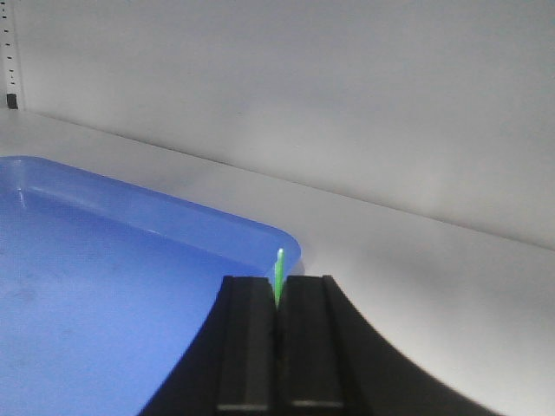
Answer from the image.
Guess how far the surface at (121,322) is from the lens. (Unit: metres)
0.281 m.

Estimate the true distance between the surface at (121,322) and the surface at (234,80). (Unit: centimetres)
34.6 cm.

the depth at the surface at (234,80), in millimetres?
537 mm.

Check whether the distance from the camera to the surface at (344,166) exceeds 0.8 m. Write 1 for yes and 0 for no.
0

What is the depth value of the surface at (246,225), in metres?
0.360 m.

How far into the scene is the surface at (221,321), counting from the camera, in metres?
0.097 m.

